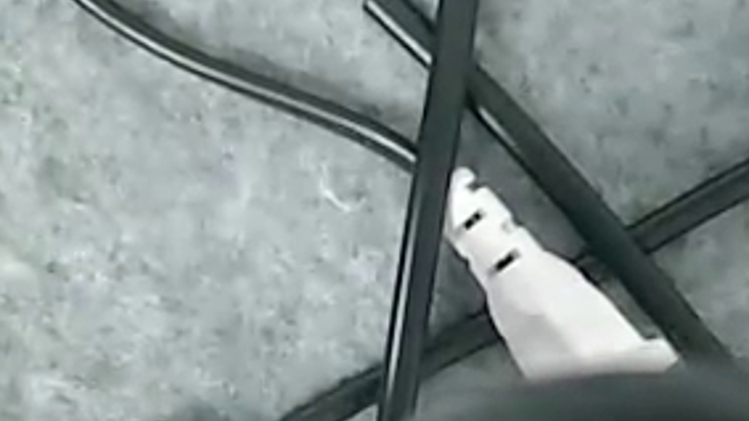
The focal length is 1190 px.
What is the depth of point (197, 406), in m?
0.182
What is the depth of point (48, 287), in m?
0.178
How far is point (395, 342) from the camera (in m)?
0.171
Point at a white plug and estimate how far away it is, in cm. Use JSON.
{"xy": [559, 324], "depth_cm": 16.1}
